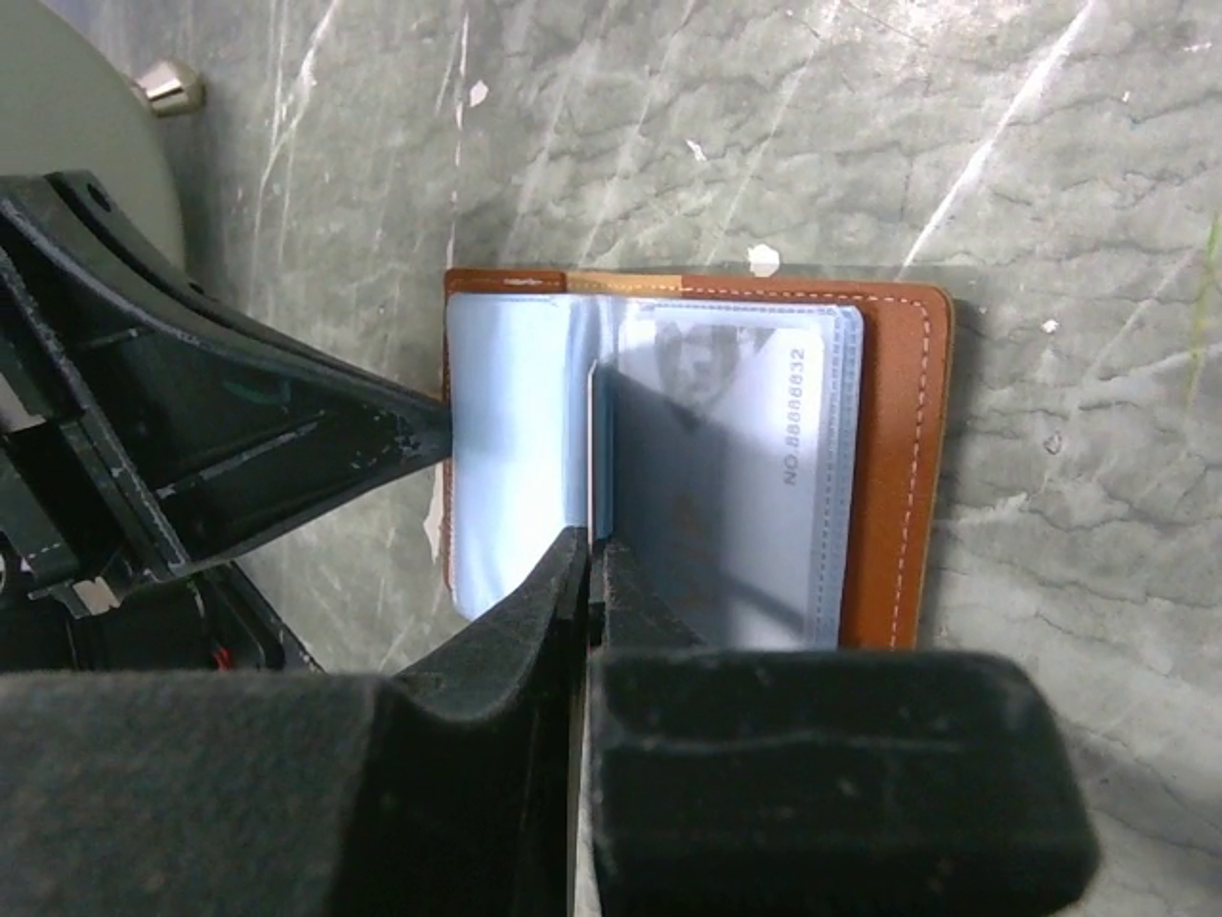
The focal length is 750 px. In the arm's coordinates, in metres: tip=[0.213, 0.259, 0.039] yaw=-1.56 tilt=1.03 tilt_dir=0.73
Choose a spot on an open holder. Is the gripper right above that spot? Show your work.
Open holder: pixel (898, 480)
Where the gripper would land: (681, 519)
Error right in the picture ~ 0.046 m
Error up in the picture ~ 0.016 m
Picture right, in the arm's axes = (cos(yaw), sin(yaw)) = (cos(-1.56), sin(-1.56)) = (0.011, -1.000)
Picture up, in the arm's axes = (-sin(yaw), cos(yaw)) = (1.000, 0.011)
Move = error right * picture right + error up * picture up = 0.046 * (0.011, -1.000) + 0.016 * (1.000, 0.011) = (0.017, -0.046) m
Goal = tip + move = (0.213, 0.259) + (0.017, -0.046) = (0.230, 0.213) m
Length of the move = sqrt(0.017**2 + (-0.046)**2) = 0.049 m
Lined up (within 0.02 m)? 0.049 >= 0.02, so no
